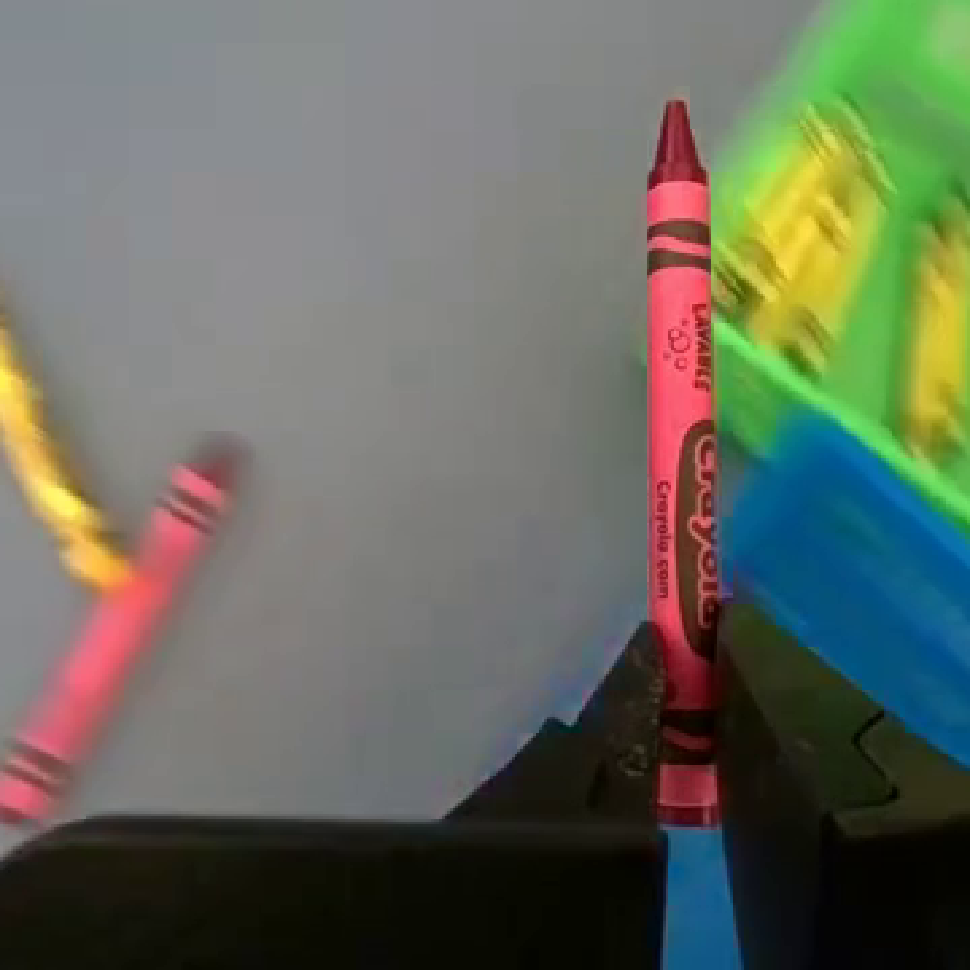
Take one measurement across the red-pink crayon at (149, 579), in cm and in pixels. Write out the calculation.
Physical size ~ 9.1 cm
Endpoints: (6, 819), (232, 443)
Size in the image = sqrt((232 - 6)**2 + (819 - 443)**2) = 439 px
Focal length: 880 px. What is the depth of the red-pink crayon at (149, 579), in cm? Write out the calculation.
Distance from the camera = focal length * physical size / size in the image = 880 * 9.1 / 439 = 18.2 cm
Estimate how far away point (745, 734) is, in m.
0.074
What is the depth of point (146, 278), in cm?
21.4
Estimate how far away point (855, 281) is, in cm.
26.3
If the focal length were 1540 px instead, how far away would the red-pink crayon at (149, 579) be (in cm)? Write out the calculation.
Distance from the camera = focal length * physical size / size in the image = 1540 * 9.1 / 439 = 31.9 cm
